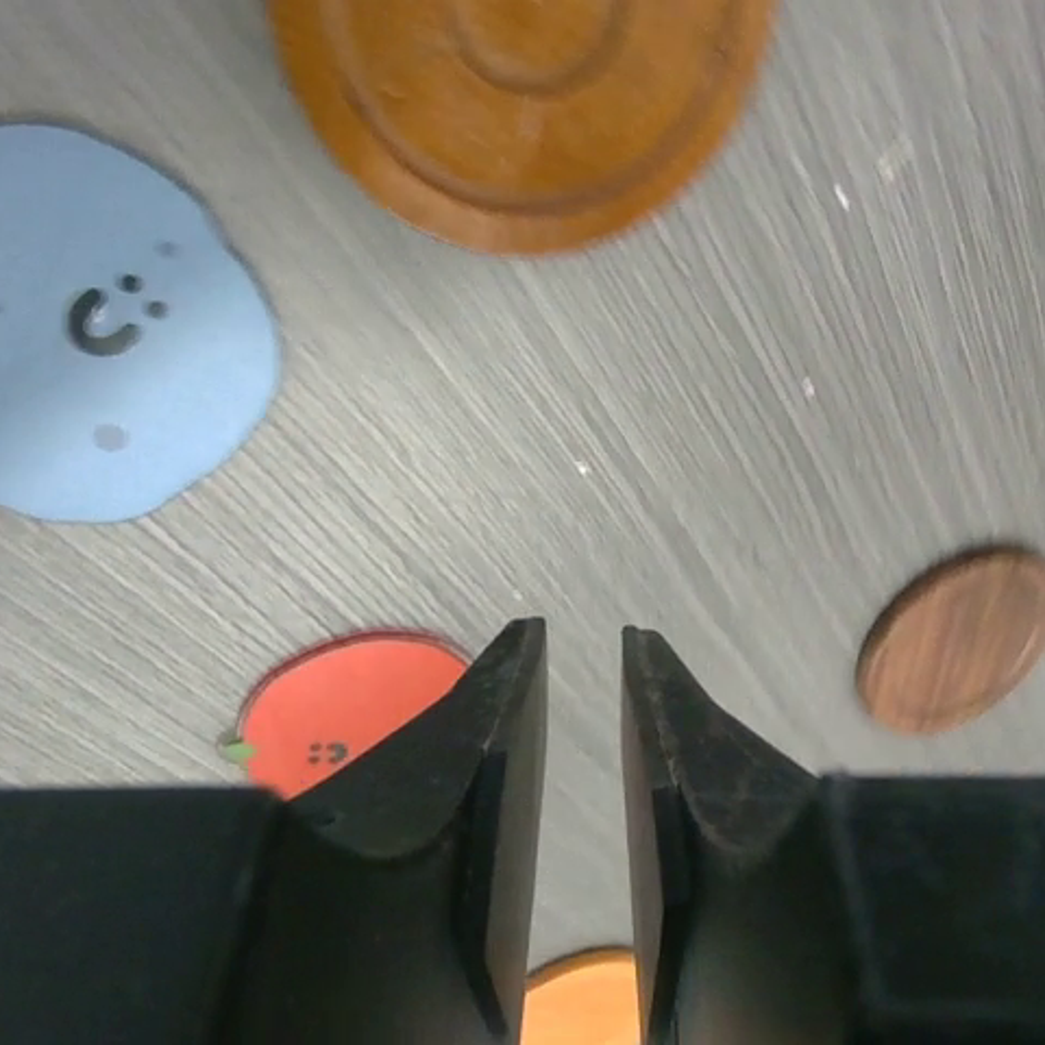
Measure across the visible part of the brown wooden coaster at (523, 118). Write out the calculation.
Actual span ≈ 9.4 cm
Opposite edges: (314, 126), (730, 126)
Apparent span = 730 - 314 = 416 px
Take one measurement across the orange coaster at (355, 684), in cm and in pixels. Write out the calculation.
Actual span ≈ 6.8 cm
Opposite edges: (244, 761), (431, 636)
Apparent span = sqrt((431 - 244)^2 + (761 - 636)^2) = 225 px
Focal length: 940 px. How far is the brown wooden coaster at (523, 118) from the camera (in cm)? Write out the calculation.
Depth = focal length * actual span / apparent span = 940 * 9.4 / 416 = 21.2 cm
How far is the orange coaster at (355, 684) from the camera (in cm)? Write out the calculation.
Depth = focal length * actual span / apparent span = 940 * 6.8 / 225 = 28.4 cm
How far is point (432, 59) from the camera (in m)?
0.195
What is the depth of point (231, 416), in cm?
22.6
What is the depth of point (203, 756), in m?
0.279
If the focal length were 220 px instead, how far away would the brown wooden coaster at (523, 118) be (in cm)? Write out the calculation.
Depth = focal length * actual span / apparent span = 220 * 9.4 / 416 = 5.0 cm
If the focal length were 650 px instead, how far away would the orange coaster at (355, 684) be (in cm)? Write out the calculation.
Depth = focal length * actual span / apparent span = 650 * 6.8 / 225 = 19.6 cm
